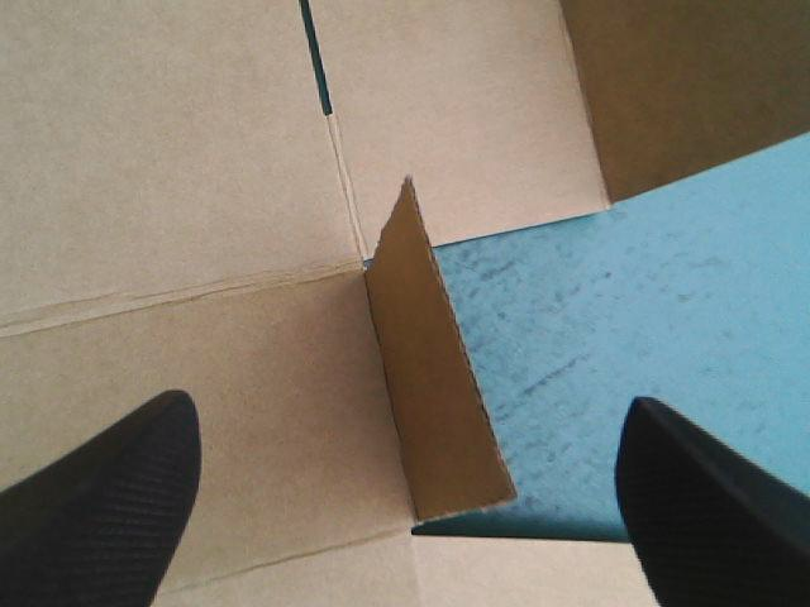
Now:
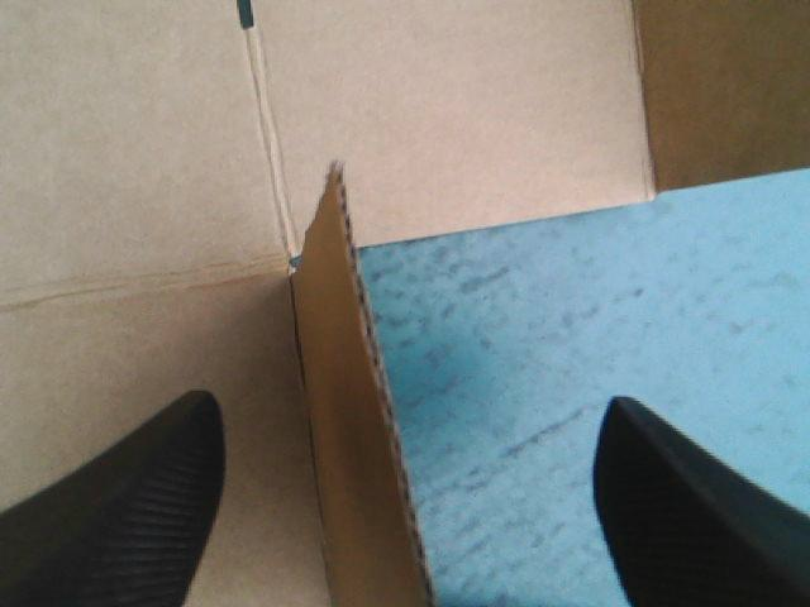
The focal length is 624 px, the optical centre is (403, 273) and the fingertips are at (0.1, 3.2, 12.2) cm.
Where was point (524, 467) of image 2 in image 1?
[536, 402]
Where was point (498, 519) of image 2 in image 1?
[520, 441]
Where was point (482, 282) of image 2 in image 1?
[496, 272]
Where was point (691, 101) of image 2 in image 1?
[623, 140]
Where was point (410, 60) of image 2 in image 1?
[435, 127]
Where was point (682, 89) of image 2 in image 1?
[617, 134]
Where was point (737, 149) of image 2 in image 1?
[659, 169]
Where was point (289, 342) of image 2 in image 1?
[365, 318]
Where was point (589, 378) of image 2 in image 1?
[578, 337]
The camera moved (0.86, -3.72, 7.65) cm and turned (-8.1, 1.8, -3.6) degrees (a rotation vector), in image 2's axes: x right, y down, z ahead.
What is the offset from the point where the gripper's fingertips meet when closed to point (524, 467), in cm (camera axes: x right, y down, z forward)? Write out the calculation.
Same point in image 1: (536, 402)
Lens distortion: small
Without the rotation = (536, 402) rotated by (8.1, -1.8, 3.6) degrees = (508, 319)
Disparity in y = 319 - 467 = -148 px
Pixels from centre = 319 - 273 = 46 px
Depth = (focal length * move down - pixels from centre * move ahead) / disparity = (624 * (-3.72) - 46 * 7.65) / (-148) = (-2321.28 - 351.9) / (-148) = -2673.18 / (-148) = 18.1 cm
Right of the camera = (x - centre x) * depth / focal length = (524 - 403) * 18.1 / 624 = 3.5 cm
Down from the camera = (y - centre y) * depth / focal length = (467 - 273) * 18.1 / 624 = 5.6 cm
From the fingertips = (right, down, depth) - fingertips = (3.5, 5.6, 18.1) - (0.1, 3.2, 12.2) = (3.4, 2.4, 5.9) cm
Between the fingers? no
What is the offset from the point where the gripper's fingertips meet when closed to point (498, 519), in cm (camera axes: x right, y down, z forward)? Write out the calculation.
Same point in image 1: (520, 441)
Lens distortion: small
Without the rotation = (520, 441) rotated by (8.1, -1.8, 3.6) degrees = (489, 355)
Disparity in y = 355 - 519 = -164 px
Pixels from centre = 355 - 273 = 82 px
Depth = (focal length * move down - pixels from centre * move ahead) / disparity = (624 * (-3.72) - 82 * 7.65) / (-164) = (-2321.28 - 627.3) / (-164) = -2948.58 / (-164) = 18.0 cm
Right of the camera = (x - centre x) * depth / focal length = (498 - 403) * 18.0 / 624 = 2.7 cm
Down from the camera = (y - centre y) * depth / focal length = (519 - 273) * 18.0 / 624 = 7.1 cm
From the fingertips = (right, down, depth) - fingertips = (2.7, 7.1, 18.0) - (0.1, 3.2, 12.2) = (2.6, 3.9, 5.8) cm
Between the fingers? no
